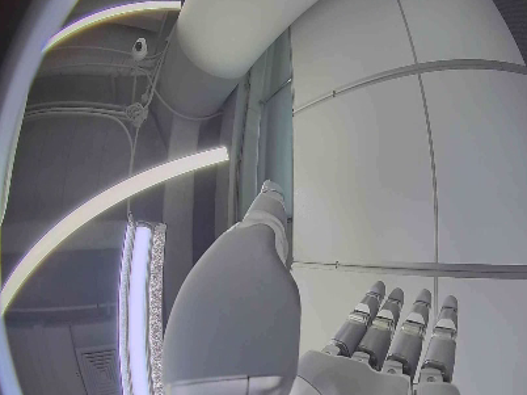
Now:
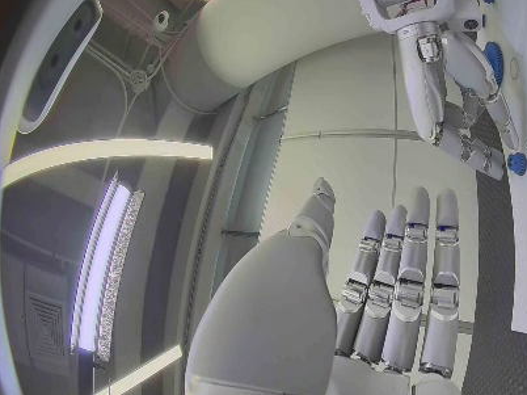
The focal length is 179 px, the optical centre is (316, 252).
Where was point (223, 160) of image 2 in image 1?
[240, 156]
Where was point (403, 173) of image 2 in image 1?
[435, 111]
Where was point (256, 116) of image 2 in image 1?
[261, 99]
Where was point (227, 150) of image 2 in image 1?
[241, 144]
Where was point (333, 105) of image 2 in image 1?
[341, 59]
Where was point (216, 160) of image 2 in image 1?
[233, 158]
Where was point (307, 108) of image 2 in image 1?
[314, 71]
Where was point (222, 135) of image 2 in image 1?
[233, 131]
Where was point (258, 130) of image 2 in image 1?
[268, 112]
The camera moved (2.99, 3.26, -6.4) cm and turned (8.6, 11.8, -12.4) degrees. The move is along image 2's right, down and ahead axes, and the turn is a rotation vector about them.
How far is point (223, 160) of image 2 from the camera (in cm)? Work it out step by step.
Match in image 1: (240, 156)
Lens distortion: too large to triangulate
Depth ≈ 145.7 cm
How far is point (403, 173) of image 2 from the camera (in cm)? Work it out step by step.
Match in image 1: (435, 111)
Lens distortion: too large to triangulate
Depth ≈ 81.4 cm
